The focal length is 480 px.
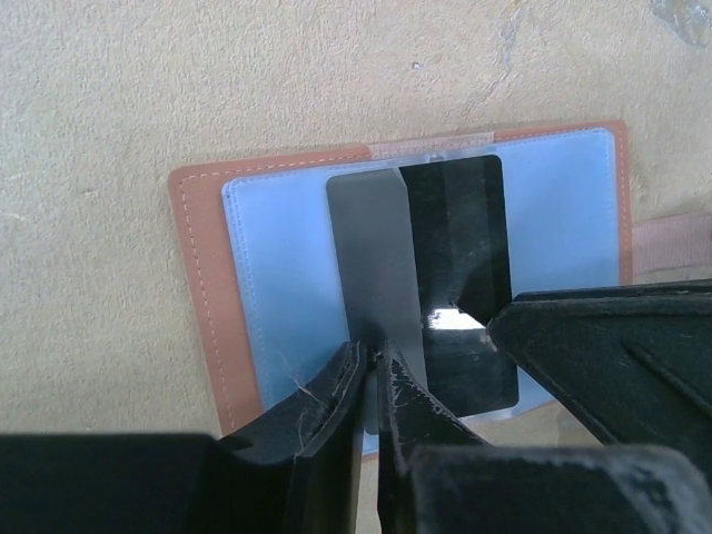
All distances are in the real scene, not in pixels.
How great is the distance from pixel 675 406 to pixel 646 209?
101 millimetres

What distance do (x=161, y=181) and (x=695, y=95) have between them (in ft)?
0.670

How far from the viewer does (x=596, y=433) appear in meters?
0.122

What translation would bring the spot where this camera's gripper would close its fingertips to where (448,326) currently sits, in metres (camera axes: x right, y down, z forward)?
(0.026, -0.007, 0.007)

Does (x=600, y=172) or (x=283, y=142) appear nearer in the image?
(x=283, y=142)

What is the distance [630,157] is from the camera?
0.589ft

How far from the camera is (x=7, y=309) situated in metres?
0.129

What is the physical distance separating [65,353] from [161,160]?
0.058 m

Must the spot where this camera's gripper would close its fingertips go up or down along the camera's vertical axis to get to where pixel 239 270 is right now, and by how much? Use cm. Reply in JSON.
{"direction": "up", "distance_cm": 2.5}

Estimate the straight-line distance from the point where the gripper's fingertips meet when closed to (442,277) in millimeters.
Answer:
33

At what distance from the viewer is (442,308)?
6.04 inches

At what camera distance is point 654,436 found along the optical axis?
4.54 inches

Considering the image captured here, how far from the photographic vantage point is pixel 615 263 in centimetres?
17.6

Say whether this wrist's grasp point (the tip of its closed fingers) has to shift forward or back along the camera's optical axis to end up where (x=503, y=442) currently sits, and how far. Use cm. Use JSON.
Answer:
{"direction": "forward", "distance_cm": 3.3}

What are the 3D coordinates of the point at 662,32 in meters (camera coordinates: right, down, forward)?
(0.119, -0.091, 0.176)

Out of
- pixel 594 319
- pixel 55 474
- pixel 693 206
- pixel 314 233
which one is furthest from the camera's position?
pixel 693 206

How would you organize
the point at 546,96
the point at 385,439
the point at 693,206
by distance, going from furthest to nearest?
1. the point at 693,206
2. the point at 546,96
3. the point at 385,439

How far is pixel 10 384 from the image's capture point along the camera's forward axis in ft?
0.433

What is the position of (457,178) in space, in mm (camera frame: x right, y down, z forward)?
(33, -28, 150)

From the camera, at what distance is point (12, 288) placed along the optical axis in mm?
129

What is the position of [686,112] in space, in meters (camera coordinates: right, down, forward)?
(0.136, -0.063, 0.185)

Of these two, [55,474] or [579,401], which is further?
[579,401]

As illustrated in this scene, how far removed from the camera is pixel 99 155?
13.0 cm

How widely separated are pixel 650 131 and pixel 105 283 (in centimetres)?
19.9

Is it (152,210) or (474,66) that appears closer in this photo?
(152,210)

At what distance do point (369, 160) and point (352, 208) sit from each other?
17 millimetres

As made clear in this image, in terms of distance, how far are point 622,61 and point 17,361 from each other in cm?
21.9
